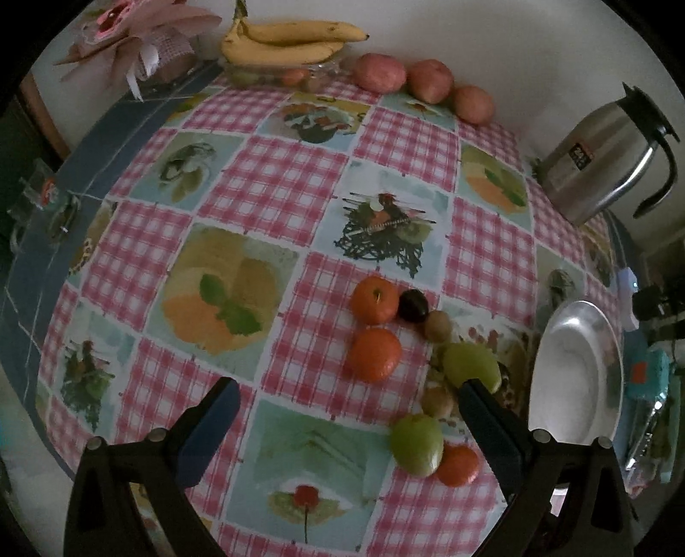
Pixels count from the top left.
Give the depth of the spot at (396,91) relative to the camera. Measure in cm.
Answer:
30.0 cm
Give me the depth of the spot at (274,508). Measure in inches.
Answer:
6.1 in
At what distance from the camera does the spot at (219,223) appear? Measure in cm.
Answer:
22.0 cm
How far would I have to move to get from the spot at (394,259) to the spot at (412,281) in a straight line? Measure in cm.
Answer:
2.5 cm
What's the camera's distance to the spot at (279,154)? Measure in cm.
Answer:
24.8 cm
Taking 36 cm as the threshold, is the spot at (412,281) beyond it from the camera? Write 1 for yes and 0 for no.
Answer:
0
